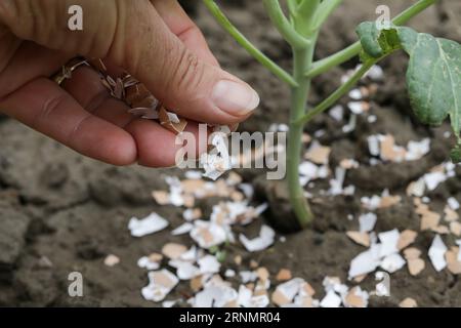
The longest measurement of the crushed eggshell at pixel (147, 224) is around 0.015 meters.
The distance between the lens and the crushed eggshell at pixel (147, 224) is 0.395 meters.
